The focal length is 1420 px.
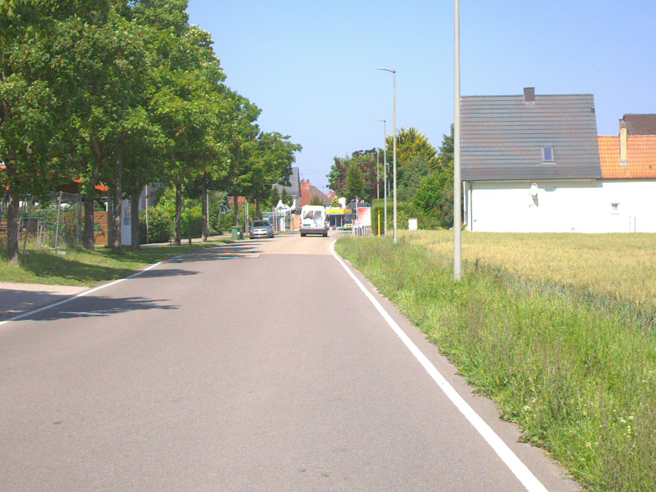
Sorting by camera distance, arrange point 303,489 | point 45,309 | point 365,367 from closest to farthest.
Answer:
1. point 303,489
2. point 365,367
3. point 45,309

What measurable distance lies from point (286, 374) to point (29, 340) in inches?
188

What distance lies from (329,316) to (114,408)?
11.0 m

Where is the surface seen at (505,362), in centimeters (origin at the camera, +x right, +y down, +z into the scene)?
(154, 100, 1232)

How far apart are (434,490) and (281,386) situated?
200 inches

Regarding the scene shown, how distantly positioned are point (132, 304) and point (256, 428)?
1502cm

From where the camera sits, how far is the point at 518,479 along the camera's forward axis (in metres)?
8.47

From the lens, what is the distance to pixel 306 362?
1532 centimetres

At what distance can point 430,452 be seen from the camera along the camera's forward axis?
9.47 meters

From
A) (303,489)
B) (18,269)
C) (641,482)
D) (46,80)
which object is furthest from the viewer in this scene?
(46,80)

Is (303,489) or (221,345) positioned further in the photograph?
(221,345)

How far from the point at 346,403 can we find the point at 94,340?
6.40m

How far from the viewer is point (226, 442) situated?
983 centimetres

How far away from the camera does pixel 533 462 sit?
9.06m

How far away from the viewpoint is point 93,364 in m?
14.9

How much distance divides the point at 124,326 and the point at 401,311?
532 cm

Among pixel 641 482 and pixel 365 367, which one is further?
pixel 365 367

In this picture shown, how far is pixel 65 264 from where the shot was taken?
39.2 metres

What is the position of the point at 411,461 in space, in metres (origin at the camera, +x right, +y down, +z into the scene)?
(0.53, 1.36, 9.00)

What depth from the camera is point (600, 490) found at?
25.3ft

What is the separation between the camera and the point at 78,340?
1786cm

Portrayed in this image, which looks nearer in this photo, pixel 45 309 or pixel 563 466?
pixel 563 466

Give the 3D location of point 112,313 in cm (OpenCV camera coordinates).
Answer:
(-345, 108, 2278)
